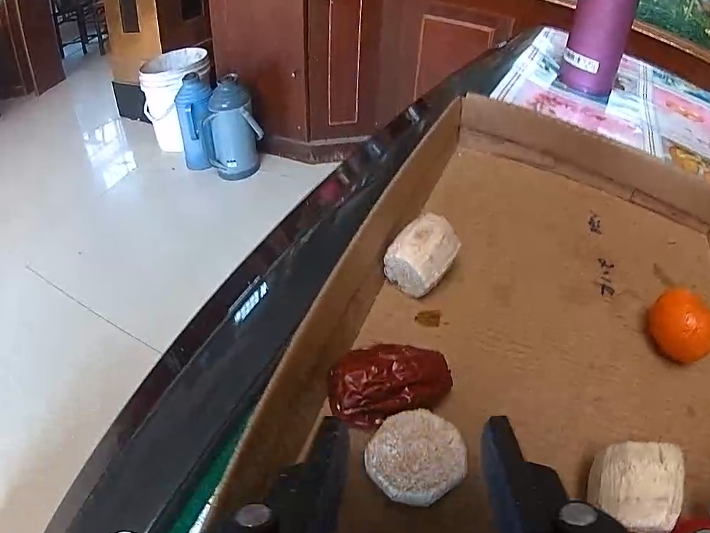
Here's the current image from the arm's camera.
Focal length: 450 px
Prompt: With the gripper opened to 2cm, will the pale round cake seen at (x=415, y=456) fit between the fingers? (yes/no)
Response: No.

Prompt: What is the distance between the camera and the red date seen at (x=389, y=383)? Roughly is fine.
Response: Roughly 15cm.

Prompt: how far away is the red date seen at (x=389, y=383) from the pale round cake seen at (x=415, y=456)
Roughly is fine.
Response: Roughly 3cm.

